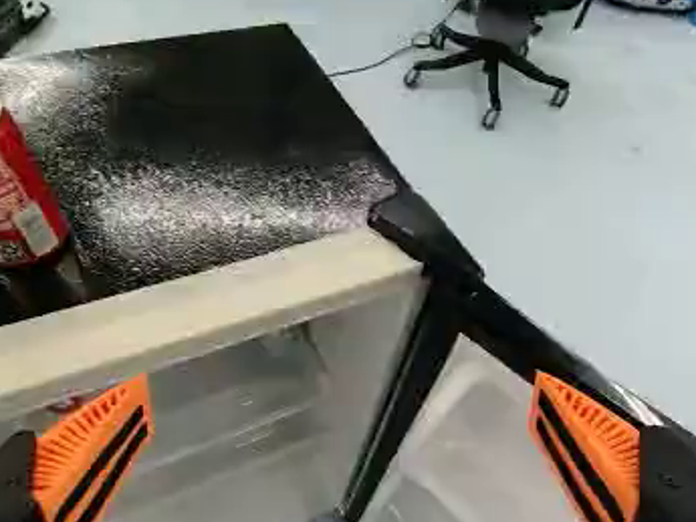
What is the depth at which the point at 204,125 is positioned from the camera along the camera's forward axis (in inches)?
17.68

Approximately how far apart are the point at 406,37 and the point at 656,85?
117.5 cm

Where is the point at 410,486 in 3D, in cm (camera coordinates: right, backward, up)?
(6.1, -46.5, -22.2)

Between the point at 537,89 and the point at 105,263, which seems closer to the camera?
the point at 105,263

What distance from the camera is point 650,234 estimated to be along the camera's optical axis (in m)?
1.634

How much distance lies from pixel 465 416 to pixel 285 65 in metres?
0.400

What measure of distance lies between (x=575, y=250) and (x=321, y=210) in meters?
1.385

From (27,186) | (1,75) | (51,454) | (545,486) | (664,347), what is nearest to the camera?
(51,454)

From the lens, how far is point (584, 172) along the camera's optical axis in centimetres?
181.3

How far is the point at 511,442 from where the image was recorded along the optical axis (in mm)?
359

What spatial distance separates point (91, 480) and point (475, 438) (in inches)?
12.05

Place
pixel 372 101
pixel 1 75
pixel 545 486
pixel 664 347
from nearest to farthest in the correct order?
pixel 545 486 → pixel 1 75 → pixel 664 347 → pixel 372 101

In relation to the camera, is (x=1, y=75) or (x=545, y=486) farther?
(x=1, y=75)

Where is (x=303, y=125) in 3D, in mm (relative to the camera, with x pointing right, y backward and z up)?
(-43, -463, 128)

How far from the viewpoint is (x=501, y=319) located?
13.53 inches

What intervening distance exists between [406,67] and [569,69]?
30.76 inches

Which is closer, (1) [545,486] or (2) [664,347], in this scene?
(1) [545,486]

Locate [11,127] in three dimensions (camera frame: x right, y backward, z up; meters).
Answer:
(-0.202, -0.285, 0.080)

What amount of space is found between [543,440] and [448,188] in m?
1.583

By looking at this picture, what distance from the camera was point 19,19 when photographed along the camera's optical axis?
1.952 m

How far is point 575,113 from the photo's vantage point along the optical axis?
6.757ft

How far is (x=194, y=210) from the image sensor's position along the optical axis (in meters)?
0.378

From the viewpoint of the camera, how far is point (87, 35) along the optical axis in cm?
206.7
